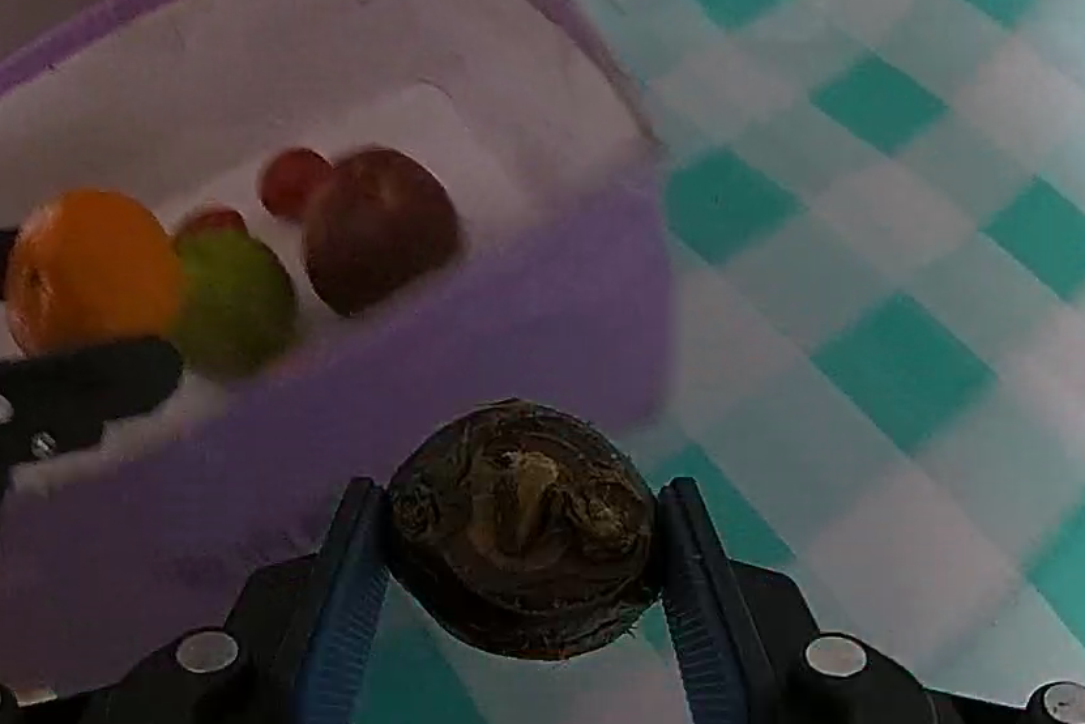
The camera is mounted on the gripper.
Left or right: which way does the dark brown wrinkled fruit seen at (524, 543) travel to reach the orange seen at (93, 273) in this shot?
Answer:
left
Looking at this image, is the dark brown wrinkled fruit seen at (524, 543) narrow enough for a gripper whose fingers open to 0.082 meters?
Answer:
Yes
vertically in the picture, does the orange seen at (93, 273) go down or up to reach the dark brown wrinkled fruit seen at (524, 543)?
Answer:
down
